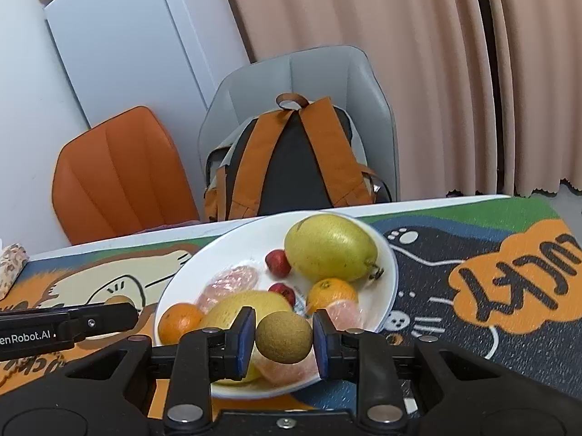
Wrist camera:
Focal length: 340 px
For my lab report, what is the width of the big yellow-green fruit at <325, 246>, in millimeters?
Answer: Close to 49 mm.
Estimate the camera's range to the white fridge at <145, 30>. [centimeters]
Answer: It's roughly 83.2 cm from the lens.
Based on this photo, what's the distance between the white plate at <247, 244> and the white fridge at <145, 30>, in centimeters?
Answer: About 88.5 cm.
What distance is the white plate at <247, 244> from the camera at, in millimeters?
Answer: Looks like 341 mm.
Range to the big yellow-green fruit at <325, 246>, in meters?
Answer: Depth: 0.253 m.
